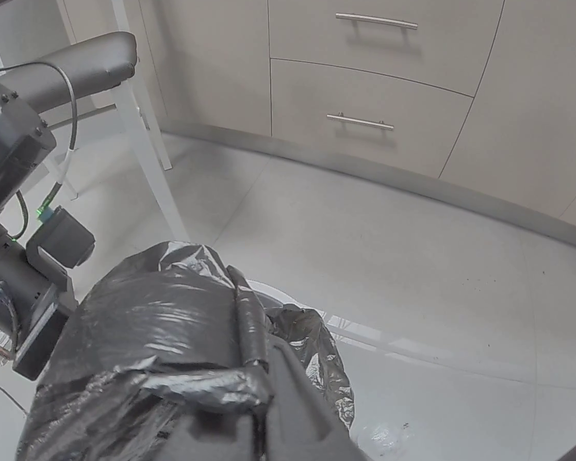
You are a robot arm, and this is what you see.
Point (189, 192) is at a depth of 71.4 cm.
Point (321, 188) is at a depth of 74.1 cm.
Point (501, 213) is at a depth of 66.5 cm.
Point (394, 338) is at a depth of 49.2 cm.
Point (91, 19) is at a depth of 52.3 cm.
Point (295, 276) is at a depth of 57.1 cm.
